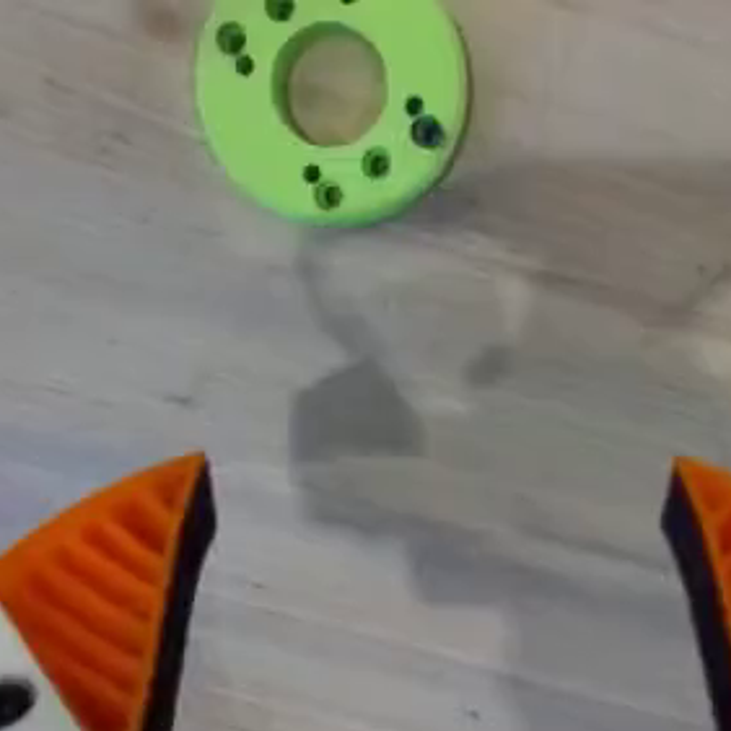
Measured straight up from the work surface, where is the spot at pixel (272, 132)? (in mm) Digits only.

20

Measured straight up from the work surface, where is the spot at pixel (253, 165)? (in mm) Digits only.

20

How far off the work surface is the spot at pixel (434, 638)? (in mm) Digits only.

0

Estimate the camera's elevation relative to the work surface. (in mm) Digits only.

346

